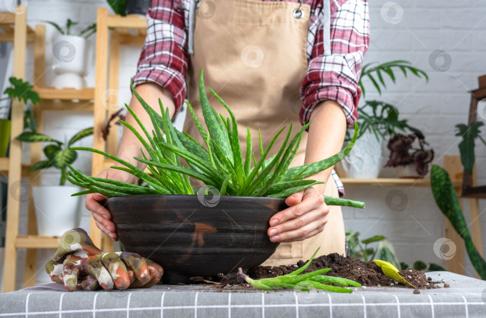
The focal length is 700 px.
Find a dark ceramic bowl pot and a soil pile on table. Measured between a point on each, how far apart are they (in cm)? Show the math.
Dark ceramic bowl pot: at (195, 231), depth ≈ 108.6 cm
Soil pile on table: at (347, 271), depth ≈ 119.0 cm
Offset in the image plane ≈ 26.2 cm
Depth offset = 119.0 - 108.6 = 10.4 cm
Straight-line distance = √(offset in the image plane² + depth offset²) = √(26.2² + 10.4²) = 28.2 cm
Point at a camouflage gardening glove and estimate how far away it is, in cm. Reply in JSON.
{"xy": [98, 266], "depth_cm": 105.1}
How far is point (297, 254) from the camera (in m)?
1.70
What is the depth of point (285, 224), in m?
1.15
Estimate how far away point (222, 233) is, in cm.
109.1
